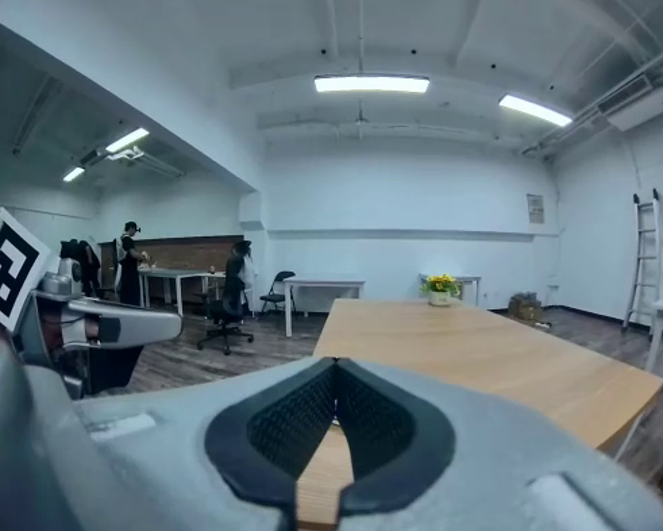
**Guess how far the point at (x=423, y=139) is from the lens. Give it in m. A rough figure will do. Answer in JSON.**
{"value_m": 2.92}

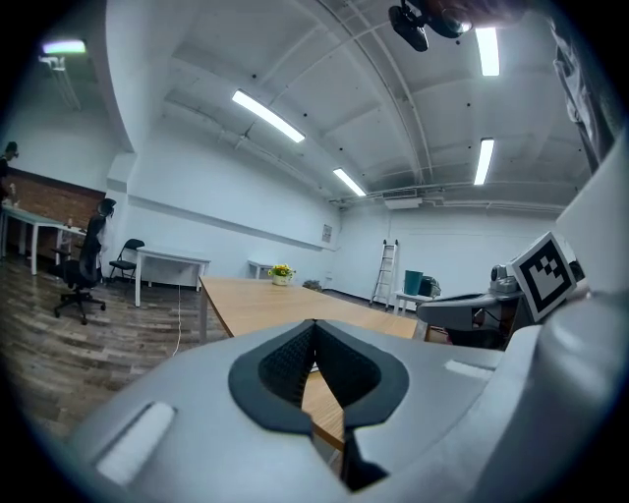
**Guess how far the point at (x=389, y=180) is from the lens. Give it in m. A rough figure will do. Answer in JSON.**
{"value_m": 3.57}

